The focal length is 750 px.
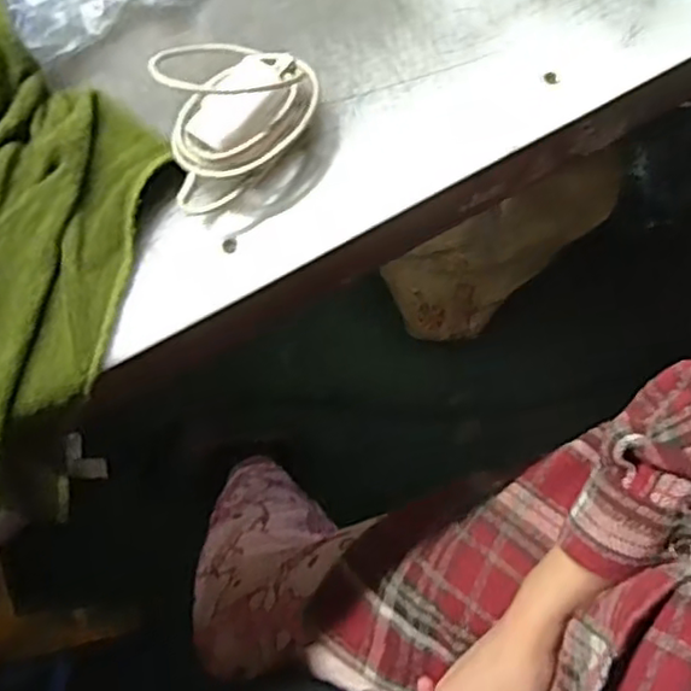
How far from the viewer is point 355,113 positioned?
0.401m

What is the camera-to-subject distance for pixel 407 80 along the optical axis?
39.8 cm

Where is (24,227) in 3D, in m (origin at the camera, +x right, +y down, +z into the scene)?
(-0.158, -0.063, 0.414)

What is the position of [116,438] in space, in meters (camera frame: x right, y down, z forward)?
(-0.348, 0.139, 1.296)

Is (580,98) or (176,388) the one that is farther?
(176,388)

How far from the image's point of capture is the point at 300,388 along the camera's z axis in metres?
1.315

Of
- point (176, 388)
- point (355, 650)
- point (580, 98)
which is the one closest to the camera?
point (580, 98)

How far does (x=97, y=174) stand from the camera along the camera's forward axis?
413 mm

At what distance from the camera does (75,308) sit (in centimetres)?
40.3

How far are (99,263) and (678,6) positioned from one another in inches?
13.12

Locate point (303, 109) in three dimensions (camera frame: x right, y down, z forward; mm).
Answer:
(-19, -121, 384)

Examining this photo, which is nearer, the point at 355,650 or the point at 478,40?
the point at 478,40

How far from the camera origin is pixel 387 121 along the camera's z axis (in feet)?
1.302

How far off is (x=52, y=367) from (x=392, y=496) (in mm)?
963

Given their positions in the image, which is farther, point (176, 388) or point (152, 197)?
point (176, 388)

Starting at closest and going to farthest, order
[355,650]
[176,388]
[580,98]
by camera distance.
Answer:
[580,98] → [355,650] → [176,388]

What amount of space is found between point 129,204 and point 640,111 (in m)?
0.280

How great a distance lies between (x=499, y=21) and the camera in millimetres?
393

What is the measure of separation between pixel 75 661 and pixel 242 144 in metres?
0.980

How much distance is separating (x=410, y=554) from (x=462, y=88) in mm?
357

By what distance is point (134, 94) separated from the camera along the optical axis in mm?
427

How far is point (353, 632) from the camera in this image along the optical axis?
2.014ft

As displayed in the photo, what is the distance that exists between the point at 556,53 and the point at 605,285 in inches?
35.87
